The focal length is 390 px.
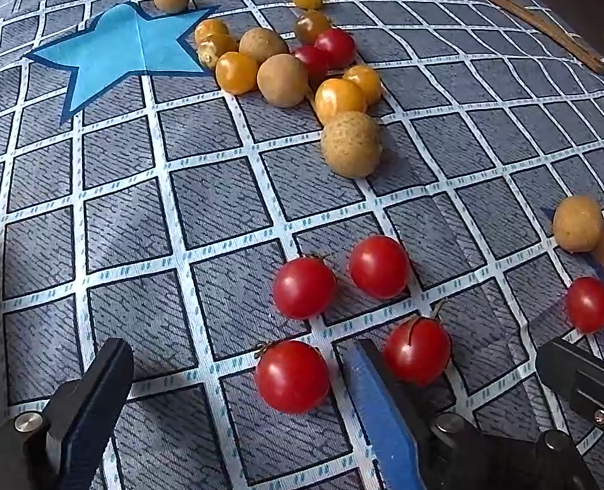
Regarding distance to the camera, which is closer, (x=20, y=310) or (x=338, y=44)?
(x=20, y=310)

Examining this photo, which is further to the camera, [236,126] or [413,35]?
[413,35]

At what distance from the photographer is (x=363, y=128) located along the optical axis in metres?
0.146

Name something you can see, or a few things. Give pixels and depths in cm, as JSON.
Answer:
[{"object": "checked tablecloth", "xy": [170, 190], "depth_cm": 15.0}, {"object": "red tomato", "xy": [292, 375], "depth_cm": 10.8}]

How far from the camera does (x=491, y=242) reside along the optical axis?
155 mm

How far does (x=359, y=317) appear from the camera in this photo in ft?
0.441

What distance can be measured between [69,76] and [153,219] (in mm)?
128

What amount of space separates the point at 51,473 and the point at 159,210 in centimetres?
10.7

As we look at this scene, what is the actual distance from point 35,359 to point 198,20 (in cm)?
22.1

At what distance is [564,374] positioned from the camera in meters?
0.109

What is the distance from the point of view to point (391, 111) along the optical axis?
0.186 metres

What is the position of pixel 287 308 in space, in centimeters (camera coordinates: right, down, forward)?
(-0.5, 2.0, 12.4)

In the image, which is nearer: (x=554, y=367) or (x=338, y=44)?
(x=554, y=367)

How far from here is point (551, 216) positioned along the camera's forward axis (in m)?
0.167

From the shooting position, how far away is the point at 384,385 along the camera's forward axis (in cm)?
9.5

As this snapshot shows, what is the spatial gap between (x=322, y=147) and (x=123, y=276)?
9.1 centimetres

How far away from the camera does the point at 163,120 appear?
171mm

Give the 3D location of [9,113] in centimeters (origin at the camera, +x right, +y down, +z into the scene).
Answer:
(-16.5, -7.8, 17.0)
